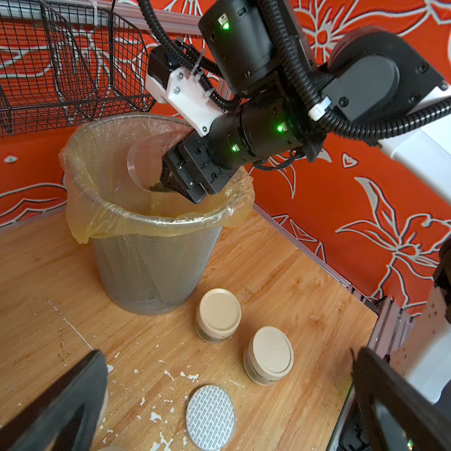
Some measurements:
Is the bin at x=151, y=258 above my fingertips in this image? Yes.
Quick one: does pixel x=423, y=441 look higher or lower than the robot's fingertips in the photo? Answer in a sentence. Pixel x=423, y=441 is lower in the photo.
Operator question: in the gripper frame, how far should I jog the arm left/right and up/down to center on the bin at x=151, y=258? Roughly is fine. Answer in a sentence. It's 11 centimeters to the left and 13 centimeters down in the gripper's frame.
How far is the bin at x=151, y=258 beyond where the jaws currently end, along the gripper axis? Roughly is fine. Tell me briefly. 25 centimeters along the approach axis.
